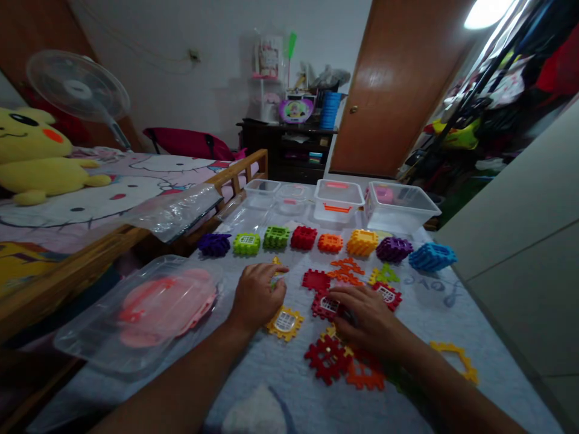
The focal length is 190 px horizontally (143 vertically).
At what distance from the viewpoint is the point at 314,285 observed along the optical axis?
1.234ft

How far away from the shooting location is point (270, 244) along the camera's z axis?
1.459 feet

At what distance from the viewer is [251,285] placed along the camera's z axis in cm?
28.8

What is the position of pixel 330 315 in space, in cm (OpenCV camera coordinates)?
(7.1, 22.4, 32.5)

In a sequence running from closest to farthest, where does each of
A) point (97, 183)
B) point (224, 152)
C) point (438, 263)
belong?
point (438, 263) < point (97, 183) < point (224, 152)

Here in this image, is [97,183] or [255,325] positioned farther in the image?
[97,183]

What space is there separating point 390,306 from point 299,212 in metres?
0.396

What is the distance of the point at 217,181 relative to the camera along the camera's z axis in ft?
2.073

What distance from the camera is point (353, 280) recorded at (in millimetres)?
392

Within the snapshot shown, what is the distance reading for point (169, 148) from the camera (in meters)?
1.244

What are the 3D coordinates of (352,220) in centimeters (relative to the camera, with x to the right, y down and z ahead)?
(20.3, 1.6, 59.8)

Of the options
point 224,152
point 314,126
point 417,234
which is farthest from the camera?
point 314,126

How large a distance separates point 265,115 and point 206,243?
77.65 inches

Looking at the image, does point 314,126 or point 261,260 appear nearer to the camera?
point 261,260

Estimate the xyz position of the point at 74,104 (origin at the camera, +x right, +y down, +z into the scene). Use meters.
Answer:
(-1.252, -0.874, 1.093)

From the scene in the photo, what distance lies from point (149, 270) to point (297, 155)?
6.019 ft

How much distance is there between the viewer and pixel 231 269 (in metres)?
0.399

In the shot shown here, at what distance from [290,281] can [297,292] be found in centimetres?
3.2

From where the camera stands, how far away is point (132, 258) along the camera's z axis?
0.402 metres

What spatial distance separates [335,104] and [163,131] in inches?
53.80

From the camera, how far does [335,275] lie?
1.301ft

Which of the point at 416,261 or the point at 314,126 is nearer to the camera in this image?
the point at 416,261

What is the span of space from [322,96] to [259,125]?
65.3cm
